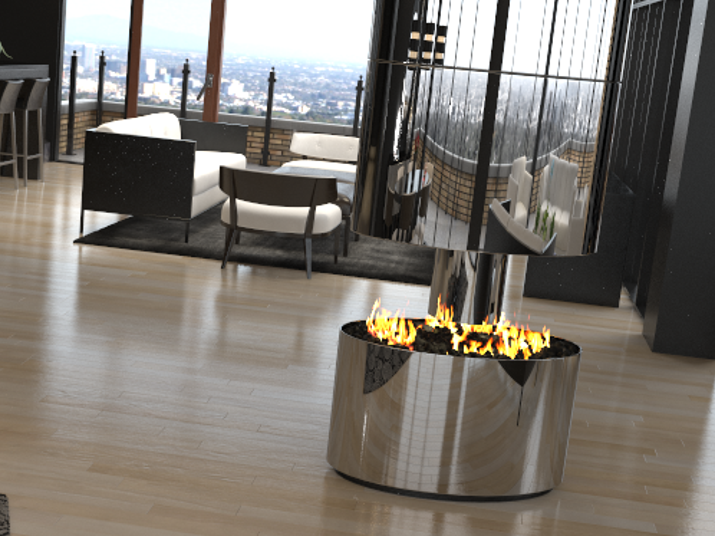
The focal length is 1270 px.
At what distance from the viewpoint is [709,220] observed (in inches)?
277

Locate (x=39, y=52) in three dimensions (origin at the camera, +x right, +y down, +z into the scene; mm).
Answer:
(-3320, -2247, 13136)

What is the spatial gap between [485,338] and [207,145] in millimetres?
6833

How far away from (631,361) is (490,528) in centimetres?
287

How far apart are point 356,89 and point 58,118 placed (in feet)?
11.5

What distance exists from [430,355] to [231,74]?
1100cm

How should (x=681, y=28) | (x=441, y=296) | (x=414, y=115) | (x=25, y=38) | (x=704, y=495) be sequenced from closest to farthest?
(x=414, y=115) → (x=441, y=296) → (x=704, y=495) → (x=681, y=28) → (x=25, y=38)

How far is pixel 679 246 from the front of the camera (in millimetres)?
7077

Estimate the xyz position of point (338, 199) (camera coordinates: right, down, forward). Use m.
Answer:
(-0.14, -0.49, 9.13)

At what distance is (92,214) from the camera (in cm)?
1005

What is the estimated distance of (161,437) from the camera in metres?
4.80

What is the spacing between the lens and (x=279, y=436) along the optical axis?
4.97 meters

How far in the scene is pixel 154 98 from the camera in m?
13.1

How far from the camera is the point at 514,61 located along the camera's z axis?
4.18m

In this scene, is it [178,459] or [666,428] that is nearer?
[178,459]

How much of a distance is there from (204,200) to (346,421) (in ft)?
17.1

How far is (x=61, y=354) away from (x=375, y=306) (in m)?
1.93

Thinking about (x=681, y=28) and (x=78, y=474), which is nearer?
(x=78, y=474)

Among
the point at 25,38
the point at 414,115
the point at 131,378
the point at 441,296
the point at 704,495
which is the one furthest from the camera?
the point at 25,38

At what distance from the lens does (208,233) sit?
9.60 metres

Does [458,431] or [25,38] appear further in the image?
[25,38]

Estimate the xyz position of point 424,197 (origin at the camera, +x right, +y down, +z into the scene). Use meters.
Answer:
(0.22, -0.23, 4.26)

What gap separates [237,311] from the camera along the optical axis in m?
7.12
